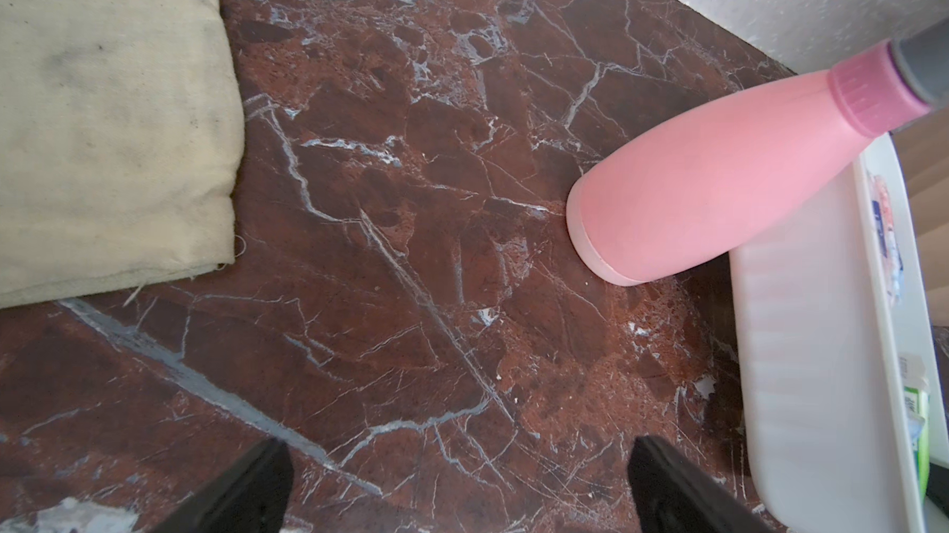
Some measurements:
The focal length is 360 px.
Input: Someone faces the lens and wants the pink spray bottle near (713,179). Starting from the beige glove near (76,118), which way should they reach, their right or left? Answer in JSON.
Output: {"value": "left"}
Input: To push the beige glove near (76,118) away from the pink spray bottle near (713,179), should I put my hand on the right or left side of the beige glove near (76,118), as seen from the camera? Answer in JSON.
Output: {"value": "right"}
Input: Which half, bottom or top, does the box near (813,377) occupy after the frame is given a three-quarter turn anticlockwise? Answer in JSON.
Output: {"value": "bottom"}
